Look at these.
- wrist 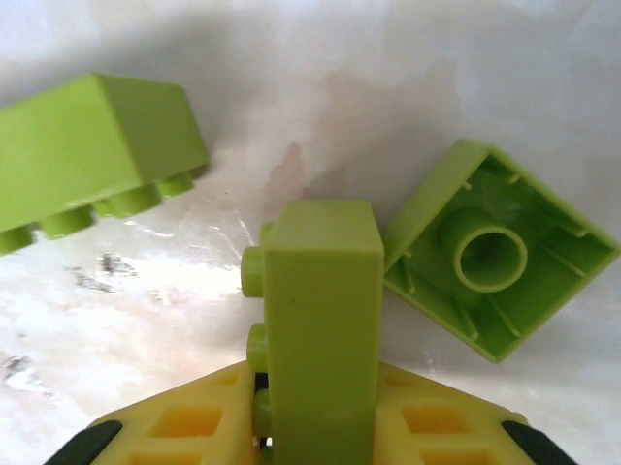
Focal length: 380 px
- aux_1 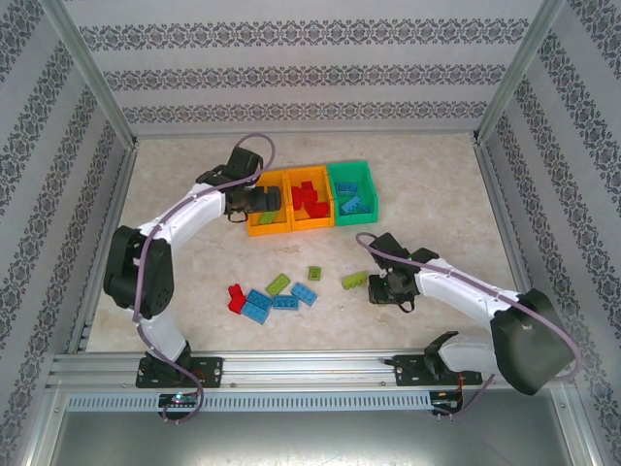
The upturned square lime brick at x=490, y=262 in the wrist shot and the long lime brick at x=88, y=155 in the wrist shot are 80 mm apart.
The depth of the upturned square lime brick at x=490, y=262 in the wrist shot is 81 mm.
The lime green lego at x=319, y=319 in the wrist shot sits 63 mm from the camera.
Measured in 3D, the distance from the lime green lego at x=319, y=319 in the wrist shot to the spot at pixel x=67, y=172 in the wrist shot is 50 mm.
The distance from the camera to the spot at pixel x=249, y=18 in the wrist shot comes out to 82 mm.
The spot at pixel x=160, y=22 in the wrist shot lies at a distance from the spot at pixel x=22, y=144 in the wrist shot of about 41 mm.
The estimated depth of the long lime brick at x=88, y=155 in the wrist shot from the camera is 64 mm.
